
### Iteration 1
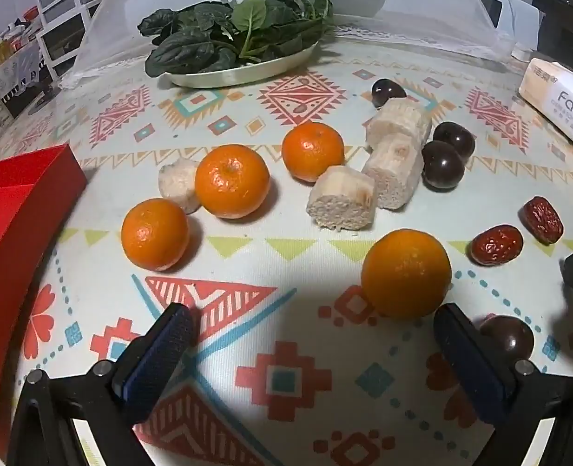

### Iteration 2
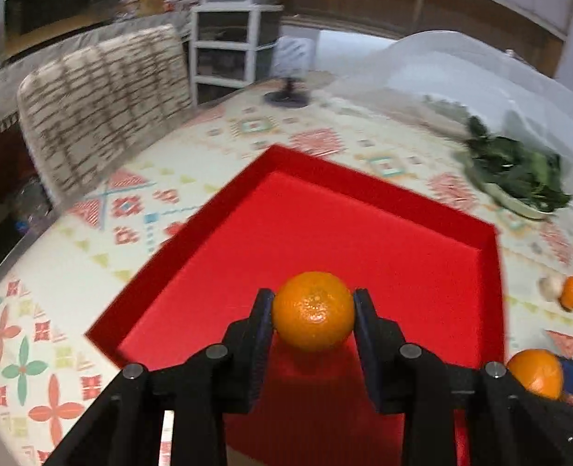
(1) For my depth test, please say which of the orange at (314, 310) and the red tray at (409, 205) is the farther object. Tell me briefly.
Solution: The red tray, by depth.

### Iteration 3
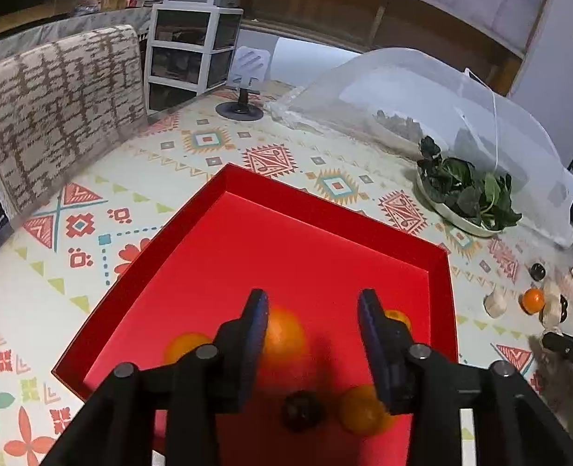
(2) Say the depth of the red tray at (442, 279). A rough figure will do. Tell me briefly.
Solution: 23 cm from the camera.

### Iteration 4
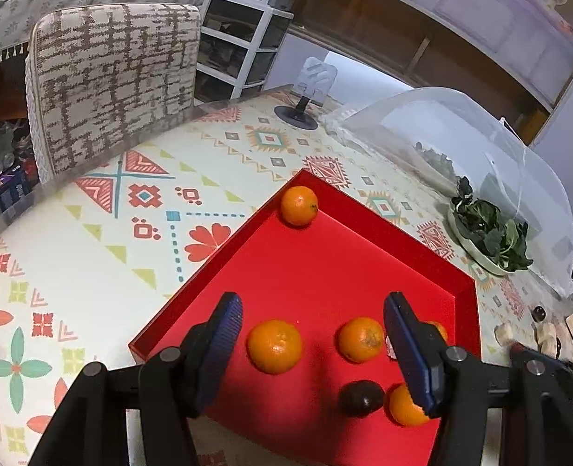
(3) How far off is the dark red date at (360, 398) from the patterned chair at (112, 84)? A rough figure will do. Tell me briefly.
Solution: ~54 cm

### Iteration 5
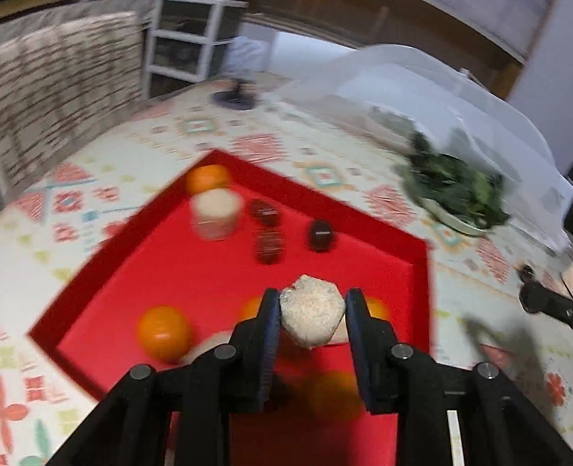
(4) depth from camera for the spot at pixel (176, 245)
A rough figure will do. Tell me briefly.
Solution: Maybe 22 cm.

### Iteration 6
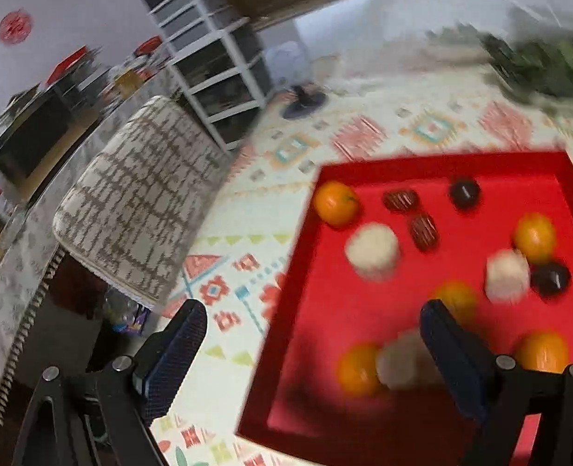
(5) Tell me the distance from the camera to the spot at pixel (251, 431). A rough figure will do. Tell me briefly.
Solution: It's 15 cm away.
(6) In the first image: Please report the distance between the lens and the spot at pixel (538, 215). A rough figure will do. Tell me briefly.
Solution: 11 cm.
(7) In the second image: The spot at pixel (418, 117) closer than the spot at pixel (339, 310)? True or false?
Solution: False.
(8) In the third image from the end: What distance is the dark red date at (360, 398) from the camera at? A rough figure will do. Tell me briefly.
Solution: It's 15 cm away.
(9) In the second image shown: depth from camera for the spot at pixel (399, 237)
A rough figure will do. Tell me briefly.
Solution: That's 24 cm.
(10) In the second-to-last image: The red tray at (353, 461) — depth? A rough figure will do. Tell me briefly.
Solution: 13 cm or so.
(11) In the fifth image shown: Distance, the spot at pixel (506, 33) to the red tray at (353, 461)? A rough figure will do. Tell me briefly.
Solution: I'd say 164 cm.
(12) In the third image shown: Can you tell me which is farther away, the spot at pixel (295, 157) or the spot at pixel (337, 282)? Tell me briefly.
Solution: The spot at pixel (295, 157) is the more distant one.
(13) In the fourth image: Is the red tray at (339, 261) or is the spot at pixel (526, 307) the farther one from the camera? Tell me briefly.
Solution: The spot at pixel (526, 307), it's more distant.
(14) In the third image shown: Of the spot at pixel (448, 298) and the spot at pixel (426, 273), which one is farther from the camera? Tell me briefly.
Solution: The spot at pixel (426, 273) sits farther back.
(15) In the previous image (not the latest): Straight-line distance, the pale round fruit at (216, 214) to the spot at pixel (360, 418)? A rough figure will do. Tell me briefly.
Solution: Estimated: 18 cm.
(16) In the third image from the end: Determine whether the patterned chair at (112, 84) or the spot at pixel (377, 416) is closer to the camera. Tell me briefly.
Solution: The closer one is the spot at pixel (377, 416).
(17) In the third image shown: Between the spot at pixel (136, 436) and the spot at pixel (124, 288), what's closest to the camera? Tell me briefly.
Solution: The spot at pixel (136, 436), by the look of it.
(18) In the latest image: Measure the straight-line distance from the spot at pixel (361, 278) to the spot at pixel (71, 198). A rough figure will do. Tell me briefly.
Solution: They're about 46 cm apart.
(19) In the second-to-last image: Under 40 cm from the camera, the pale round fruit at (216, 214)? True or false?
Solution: True.
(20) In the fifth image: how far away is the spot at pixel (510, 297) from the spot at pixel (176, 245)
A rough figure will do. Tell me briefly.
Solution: The distance is about 39 cm.
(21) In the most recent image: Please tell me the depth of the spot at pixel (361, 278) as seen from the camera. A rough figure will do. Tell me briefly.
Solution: I'd estimate 21 cm.
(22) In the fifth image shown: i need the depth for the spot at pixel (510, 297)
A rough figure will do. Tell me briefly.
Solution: Approximately 29 cm.
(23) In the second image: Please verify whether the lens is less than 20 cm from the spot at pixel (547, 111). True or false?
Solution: False.
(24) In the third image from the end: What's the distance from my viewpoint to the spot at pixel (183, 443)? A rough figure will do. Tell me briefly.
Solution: Looks like 5 cm.
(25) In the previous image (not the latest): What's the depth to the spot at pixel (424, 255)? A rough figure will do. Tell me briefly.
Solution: Approximately 25 cm.
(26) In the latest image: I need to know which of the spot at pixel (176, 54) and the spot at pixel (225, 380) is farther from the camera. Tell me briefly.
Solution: The farther one is the spot at pixel (176, 54).
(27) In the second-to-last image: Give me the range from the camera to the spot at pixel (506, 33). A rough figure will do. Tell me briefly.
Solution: Close to 81 cm.
